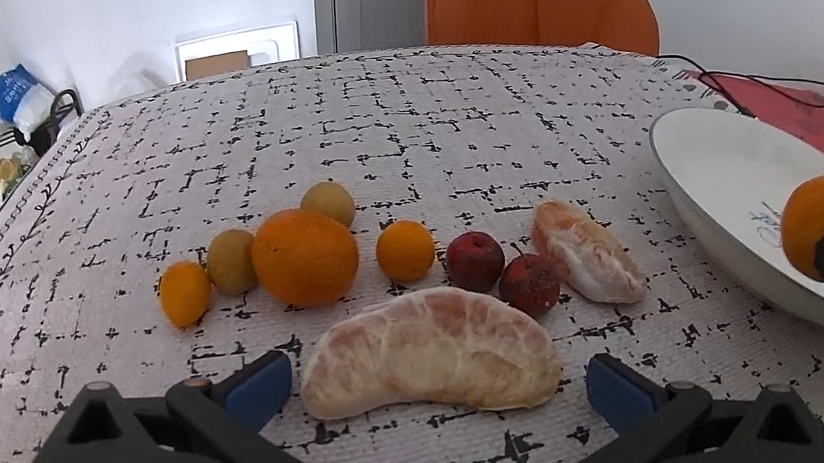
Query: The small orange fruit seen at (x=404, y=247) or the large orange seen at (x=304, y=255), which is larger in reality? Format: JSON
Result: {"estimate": "large orange"}
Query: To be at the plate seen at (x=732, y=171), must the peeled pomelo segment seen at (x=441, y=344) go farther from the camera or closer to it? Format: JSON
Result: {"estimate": "farther"}
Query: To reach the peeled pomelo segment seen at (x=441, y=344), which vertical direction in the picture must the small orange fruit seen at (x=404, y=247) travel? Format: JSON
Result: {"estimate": "down"}
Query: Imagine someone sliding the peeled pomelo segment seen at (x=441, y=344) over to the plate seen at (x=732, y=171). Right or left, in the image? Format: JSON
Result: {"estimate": "right"}
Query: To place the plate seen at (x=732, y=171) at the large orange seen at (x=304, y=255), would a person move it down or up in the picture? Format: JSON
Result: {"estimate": "down"}
